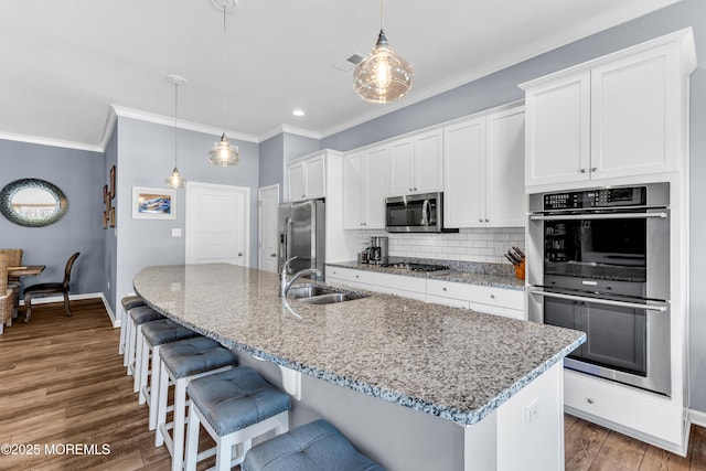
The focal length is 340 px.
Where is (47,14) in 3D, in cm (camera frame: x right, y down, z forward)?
(-227, -164, 255)

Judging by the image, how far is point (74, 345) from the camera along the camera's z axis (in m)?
3.84

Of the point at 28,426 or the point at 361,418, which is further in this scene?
the point at 28,426

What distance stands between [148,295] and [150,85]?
2.81 metres

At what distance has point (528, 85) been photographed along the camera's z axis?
2.45m

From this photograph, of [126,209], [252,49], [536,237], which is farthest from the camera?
[126,209]

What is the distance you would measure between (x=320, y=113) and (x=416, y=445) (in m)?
4.27

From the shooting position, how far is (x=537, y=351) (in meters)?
1.04

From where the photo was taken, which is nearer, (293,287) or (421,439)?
(421,439)

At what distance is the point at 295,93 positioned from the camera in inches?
156

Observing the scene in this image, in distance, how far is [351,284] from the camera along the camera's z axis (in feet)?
13.2

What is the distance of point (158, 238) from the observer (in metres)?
4.74

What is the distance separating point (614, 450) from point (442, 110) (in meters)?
3.16

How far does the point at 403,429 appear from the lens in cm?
106

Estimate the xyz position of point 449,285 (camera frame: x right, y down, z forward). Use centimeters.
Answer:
(84, 43, 299)

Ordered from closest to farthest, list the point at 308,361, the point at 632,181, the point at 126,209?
1. the point at 308,361
2. the point at 632,181
3. the point at 126,209

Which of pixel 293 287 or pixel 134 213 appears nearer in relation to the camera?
pixel 293 287

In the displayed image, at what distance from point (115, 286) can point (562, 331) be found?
5.07 metres

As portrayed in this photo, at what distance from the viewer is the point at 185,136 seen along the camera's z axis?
498 centimetres

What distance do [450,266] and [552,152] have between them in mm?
1613

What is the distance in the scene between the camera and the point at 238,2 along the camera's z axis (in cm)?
241

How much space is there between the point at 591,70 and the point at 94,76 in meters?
4.44

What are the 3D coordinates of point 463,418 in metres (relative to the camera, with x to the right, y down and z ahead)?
(0.22, 0.36, 0.68)
